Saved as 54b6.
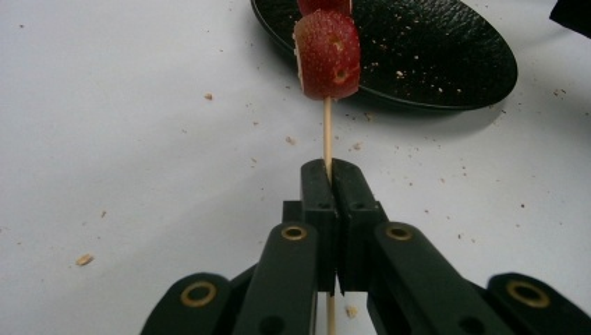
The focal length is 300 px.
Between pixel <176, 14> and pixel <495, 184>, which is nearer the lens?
pixel <495, 184>
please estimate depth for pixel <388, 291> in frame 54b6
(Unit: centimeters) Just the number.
6.8
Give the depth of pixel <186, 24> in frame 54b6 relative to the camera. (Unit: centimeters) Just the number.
21.3
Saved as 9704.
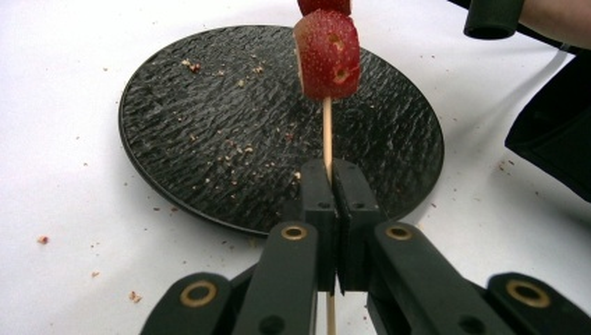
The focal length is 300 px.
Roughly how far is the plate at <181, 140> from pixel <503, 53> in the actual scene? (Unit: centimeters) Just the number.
38.4
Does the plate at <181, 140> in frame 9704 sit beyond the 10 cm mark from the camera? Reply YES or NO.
YES
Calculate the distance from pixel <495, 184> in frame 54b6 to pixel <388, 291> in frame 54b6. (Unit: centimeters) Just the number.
14.7
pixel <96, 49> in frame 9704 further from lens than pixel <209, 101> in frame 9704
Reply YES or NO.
YES
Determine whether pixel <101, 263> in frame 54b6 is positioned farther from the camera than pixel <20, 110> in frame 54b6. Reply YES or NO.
NO
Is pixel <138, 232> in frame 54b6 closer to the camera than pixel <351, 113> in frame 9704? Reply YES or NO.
YES
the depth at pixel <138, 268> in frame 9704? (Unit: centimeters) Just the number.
14.1
